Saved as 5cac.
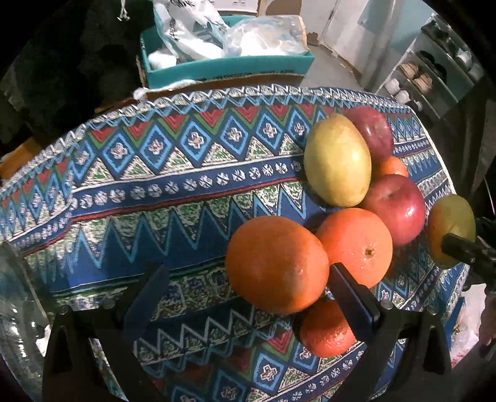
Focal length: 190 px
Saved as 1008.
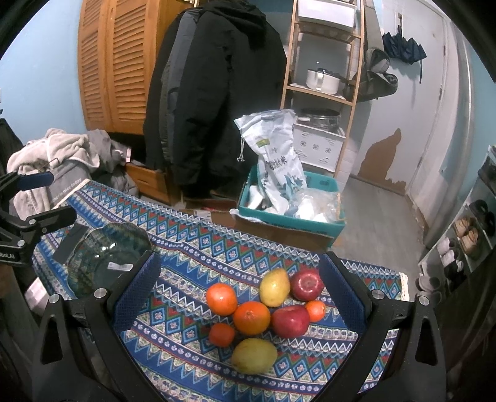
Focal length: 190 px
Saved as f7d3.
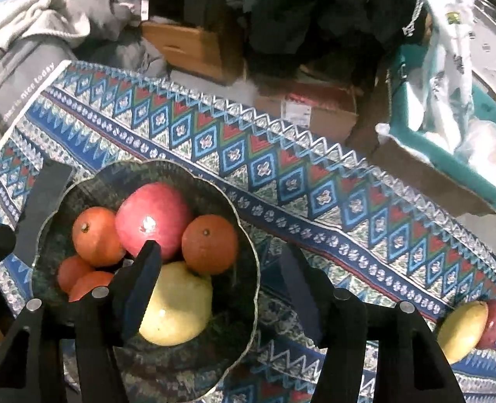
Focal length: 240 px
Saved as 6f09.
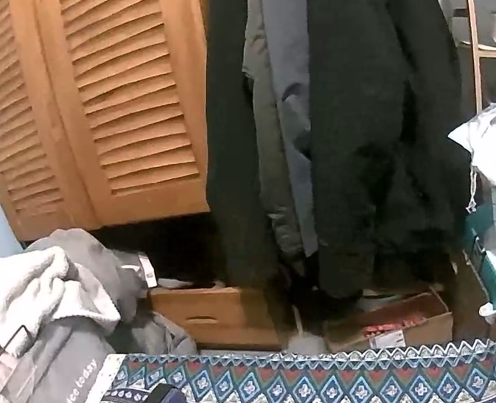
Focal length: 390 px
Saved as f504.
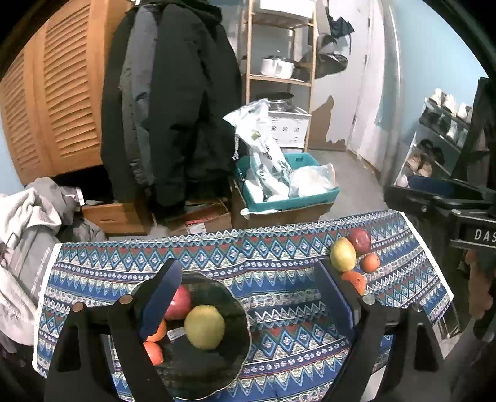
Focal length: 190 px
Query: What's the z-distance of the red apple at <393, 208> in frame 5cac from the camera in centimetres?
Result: 12.6 cm
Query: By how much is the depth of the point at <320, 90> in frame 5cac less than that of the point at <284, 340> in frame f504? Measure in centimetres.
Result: 6.5 cm
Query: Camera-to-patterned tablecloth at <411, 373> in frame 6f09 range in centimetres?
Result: 39.7 cm
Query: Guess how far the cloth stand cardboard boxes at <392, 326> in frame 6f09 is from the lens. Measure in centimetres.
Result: 76.6 cm
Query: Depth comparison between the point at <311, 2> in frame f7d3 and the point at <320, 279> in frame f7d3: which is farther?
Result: the point at <311, 2> in frame f7d3
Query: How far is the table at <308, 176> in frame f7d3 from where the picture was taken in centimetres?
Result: 24.6 cm
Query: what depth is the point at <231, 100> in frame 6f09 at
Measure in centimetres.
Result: 63.5 cm
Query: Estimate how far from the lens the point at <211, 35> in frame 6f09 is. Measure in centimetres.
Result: 63.3 cm
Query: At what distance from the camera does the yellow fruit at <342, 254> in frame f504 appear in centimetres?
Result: 36.9 cm
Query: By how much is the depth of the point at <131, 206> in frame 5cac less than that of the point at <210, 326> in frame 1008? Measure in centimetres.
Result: 18.0 cm
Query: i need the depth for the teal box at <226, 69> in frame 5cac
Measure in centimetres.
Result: 26.6 cm
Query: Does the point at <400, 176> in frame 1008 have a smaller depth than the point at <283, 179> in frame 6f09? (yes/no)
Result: no
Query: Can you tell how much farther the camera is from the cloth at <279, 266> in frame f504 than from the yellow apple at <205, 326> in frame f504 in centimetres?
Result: 14.2 cm
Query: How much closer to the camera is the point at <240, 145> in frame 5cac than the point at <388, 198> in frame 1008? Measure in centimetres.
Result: 114.3 cm
